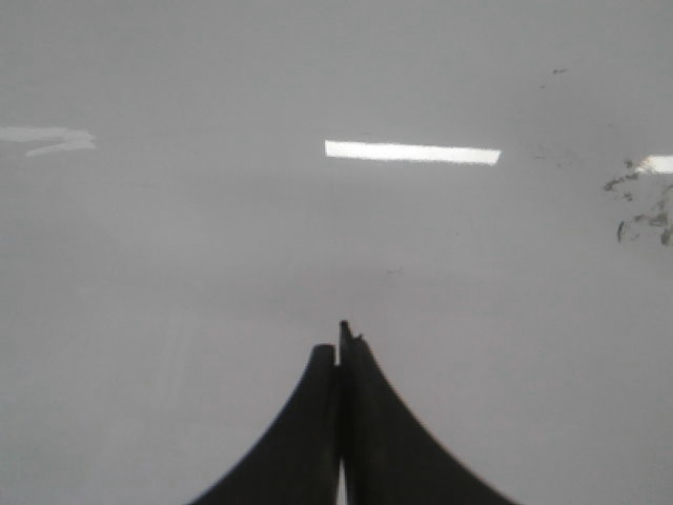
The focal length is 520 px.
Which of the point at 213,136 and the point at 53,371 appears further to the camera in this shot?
the point at 53,371

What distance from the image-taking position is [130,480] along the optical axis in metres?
0.42

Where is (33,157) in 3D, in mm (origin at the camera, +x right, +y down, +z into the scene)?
(-218, -60, 380)

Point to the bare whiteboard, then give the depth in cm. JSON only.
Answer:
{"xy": [159, 263], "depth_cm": 38.7}

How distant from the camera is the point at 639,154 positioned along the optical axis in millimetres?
350

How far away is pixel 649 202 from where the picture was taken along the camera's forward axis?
13.98 inches

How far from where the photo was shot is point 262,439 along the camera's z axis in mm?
75

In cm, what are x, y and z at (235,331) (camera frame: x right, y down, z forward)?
(-7.4, 6.9, 39.1)

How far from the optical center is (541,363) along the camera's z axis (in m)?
0.38

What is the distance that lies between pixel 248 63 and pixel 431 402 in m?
0.28

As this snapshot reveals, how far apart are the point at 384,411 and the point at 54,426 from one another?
0.42m

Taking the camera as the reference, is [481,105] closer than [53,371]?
Yes

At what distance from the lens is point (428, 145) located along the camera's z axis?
360 mm

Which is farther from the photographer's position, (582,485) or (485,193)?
(582,485)

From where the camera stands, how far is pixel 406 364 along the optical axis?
1.268 ft

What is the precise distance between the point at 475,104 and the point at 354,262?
137 mm

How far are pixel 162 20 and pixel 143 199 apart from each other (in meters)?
0.12

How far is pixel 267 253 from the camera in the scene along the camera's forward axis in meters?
0.38
